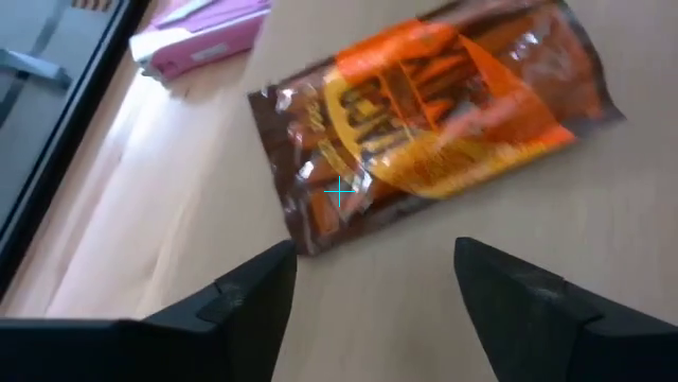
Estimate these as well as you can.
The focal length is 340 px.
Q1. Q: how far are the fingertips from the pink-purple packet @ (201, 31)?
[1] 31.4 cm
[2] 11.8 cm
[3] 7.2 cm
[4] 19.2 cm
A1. 1

